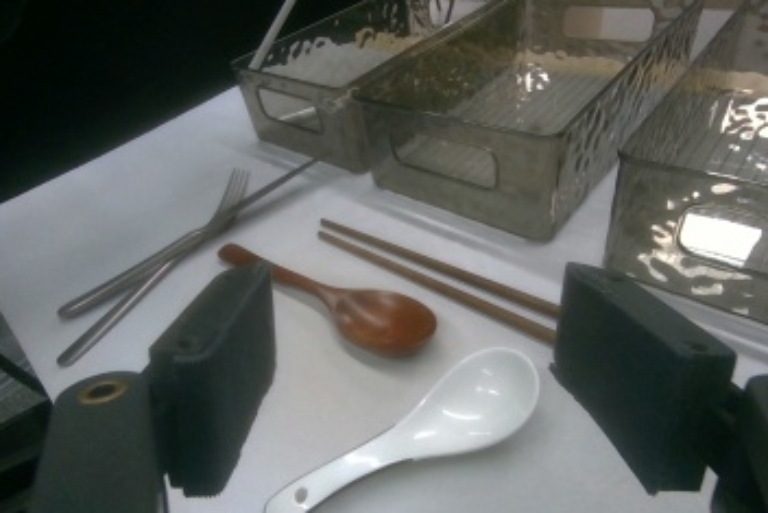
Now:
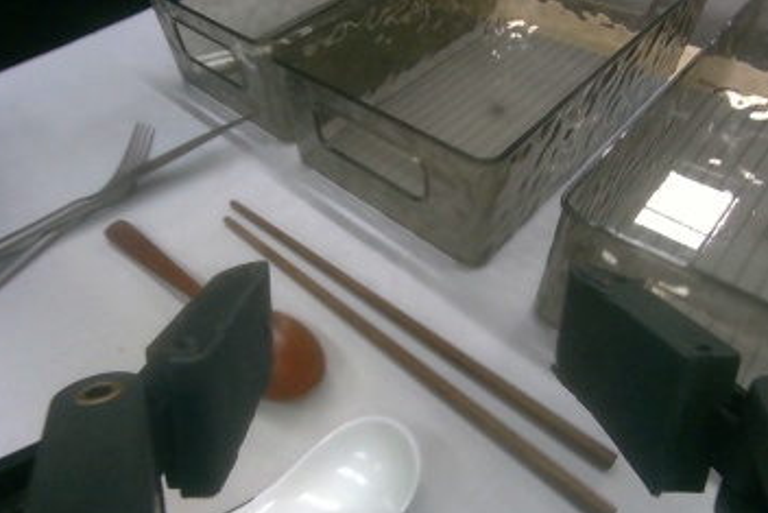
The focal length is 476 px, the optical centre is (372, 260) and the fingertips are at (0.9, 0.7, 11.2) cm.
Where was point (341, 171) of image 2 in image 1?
[415, 183]
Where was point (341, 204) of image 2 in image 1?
[416, 211]
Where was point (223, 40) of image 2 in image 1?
[305, 94]
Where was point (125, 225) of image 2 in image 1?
[233, 247]
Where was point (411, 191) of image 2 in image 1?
[482, 184]
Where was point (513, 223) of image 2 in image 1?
[571, 204]
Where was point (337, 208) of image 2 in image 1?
[413, 215]
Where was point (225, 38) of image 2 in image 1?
[307, 92]
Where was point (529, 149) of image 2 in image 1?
[579, 132]
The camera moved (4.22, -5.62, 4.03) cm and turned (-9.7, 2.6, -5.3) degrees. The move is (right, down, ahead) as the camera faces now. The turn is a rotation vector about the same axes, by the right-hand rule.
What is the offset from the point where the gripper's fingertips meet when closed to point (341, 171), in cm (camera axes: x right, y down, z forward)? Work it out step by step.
In image 1: (415, 183)
Lens distortion: small
Without the rotation = (415, 183) rotated by (9.7, -2.6, 5.3) degrees = (406, 101)
Shift in y = 101 - 171 = -70 px
Pixels from centre = 101 - 260 = -159 px
Depth = (focal length * move down - pixels from centre * move ahead) / shift = (476 * (-5.62) - (-159) * 4.03) / (-70) = (-2675.12 - (-640.77)) / (-70) = -2034.35 / (-70) = 29.1 cm
Right of the camera = (x - centre x) * depth / focal length = (341 - 372) * 29.1 / 476 = -1.9 cm
Down from the camera = (y - centre y) * depth / focal length = (171 - 260) * 29.1 / 476 = -5.4 cm
From the fingertips = (right, down, depth) - fingertips = (-1.9, -5.4, 29.1) - (0.9, 0.7, 11.2) = (-2.8, -6.1, 17.9) cm
Between the fingers? no
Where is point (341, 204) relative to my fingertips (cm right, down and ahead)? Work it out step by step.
In image 1: (416, 211)
Lens distortion: small
Without the rotation = (416, 211) rotated by (9.7, -2.6, 5.3) degrees = (404, 131)
Shift in y = 131 - 204 = -73 px
Pixels from centre = 131 - 260 = -129 px
Depth = (focal length * move down - pixels from centre * move ahead) / shift = (476 * (-5.62) - (-129) * 4.03) / (-73) = (-2675.12 - (-519.87)) / (-73) = -2155.25 / (-73) = 29.5 cm
Right of the camera = (x - centre x) * depth / focal length = (341 - 372) * 29.5 / 476 = -1.9 cm
Down from the camera = (y - centre y) * depth / focal length = (204 - 260) * 29.5 / 476 = -3.5 cm
From the fingertips = (right, down, depth) - fingertips = (-1.9, -3.5, 29.5) - (0.9, 0.7, 11.2) = (-2.8, -4.2, 18.3) cm
Between the fingers? no
